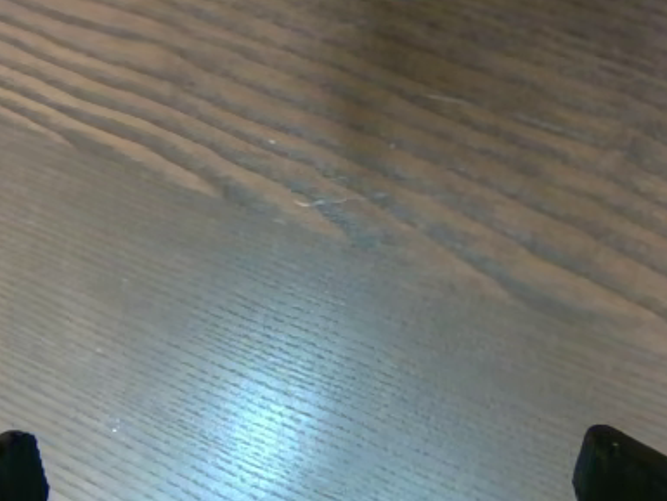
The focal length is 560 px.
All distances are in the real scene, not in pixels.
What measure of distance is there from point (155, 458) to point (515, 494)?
164mm

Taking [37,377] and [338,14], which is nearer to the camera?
[338,14]

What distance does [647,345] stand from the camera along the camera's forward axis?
0.23m

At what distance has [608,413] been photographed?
0.24 meters

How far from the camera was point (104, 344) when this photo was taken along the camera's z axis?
0.26 m

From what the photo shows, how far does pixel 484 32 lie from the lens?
9.16 inches

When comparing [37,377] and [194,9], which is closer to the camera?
[194,9]

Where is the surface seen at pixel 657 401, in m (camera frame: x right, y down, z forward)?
(0.132, 0.062, 0.236)

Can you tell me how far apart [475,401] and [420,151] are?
109mm

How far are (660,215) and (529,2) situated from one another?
0.327 ft

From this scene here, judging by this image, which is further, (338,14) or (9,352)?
(9,352)

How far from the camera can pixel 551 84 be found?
0.760ft

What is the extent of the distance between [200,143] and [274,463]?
14.9cm

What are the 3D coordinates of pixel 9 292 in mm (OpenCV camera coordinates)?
(-158, 20, 262)

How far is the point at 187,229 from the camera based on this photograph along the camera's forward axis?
25.1cm

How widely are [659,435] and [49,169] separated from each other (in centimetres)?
29.1

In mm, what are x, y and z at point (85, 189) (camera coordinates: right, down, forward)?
(-116, -28, 255)

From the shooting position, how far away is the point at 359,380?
0.25 meters

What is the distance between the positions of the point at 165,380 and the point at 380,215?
0.12 metres

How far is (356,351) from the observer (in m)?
0.25

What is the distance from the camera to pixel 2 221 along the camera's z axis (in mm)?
260
